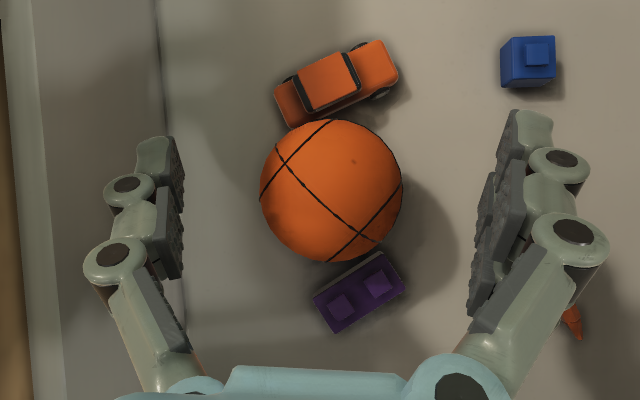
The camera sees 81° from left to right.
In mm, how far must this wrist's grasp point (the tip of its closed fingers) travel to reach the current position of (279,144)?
42

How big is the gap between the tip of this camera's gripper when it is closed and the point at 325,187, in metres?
0.016

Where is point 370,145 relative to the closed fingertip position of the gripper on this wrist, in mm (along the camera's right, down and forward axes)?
(18, -9, 24)

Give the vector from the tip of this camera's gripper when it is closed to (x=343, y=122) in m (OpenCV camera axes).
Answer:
(0.006, -0.021, 0.032)

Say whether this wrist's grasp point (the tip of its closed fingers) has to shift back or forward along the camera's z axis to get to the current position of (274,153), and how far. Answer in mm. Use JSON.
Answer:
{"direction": "forward", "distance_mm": 31}

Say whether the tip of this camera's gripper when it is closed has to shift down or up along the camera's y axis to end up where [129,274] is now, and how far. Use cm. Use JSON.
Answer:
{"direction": "down", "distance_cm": 3.4}

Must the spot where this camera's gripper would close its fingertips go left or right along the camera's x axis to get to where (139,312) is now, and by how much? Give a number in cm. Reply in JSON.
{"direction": "left", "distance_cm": 4.5}

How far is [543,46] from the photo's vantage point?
20.4 cm

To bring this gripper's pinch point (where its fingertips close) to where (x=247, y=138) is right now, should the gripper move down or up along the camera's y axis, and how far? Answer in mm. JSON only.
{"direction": "up", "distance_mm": 22}

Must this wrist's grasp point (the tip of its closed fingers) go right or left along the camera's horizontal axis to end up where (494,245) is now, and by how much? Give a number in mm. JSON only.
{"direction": "right", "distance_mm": 41}

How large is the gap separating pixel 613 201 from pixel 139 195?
249 millimetres

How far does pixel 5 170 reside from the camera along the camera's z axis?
0.430 ft

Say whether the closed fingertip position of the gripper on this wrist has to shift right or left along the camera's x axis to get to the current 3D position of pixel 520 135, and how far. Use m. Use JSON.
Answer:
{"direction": "right", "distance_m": 0.055}

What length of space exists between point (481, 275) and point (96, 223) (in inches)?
5.85

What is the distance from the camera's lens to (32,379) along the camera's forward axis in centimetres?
13.2

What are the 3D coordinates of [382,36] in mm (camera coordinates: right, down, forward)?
(38, -99, 229)

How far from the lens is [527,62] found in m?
0.204

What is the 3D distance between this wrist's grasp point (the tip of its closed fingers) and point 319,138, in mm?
24

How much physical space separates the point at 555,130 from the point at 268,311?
0.202 metres

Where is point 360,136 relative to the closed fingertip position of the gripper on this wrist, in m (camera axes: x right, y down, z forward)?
(0.013, -0.013, 0.025)
